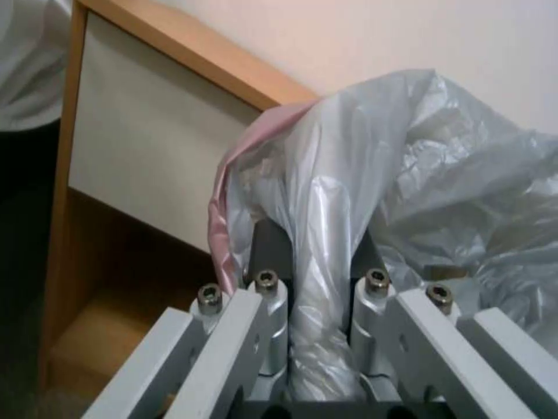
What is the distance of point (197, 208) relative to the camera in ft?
1.048

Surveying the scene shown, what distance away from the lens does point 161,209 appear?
0.320 meters

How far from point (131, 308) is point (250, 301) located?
494 mm

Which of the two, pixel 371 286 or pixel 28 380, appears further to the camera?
pixel 28 380

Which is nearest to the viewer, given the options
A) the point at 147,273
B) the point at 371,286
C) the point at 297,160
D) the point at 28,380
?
the point at 371,286

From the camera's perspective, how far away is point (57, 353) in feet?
1.306

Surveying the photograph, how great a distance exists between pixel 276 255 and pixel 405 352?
1.96 inches

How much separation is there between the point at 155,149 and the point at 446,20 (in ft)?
1.901

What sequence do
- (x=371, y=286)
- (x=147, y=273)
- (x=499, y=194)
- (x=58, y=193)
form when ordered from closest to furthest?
(x=371, y=286) < (x=499, y=194) < (x=58, y=193) < (x=147, y=273)

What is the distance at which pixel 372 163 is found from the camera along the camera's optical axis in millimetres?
118

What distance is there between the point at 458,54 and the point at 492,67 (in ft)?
0.254

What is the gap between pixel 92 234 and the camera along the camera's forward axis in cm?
40.2

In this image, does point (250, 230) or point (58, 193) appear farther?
point (58, 193)

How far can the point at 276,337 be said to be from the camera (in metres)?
0.095

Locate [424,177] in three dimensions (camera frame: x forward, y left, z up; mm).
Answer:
(138, -70, 11)

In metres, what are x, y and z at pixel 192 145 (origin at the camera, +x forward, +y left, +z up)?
(0.297, 0.090, 0.049)

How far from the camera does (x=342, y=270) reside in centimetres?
10.4

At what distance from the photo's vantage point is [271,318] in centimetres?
9.2

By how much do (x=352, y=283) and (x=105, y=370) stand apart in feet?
1.466

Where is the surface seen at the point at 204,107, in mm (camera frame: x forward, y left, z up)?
(285, 73, 75)

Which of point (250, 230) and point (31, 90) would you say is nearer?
point (250, 230)

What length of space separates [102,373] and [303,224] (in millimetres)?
439

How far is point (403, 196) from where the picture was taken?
0.461 ft
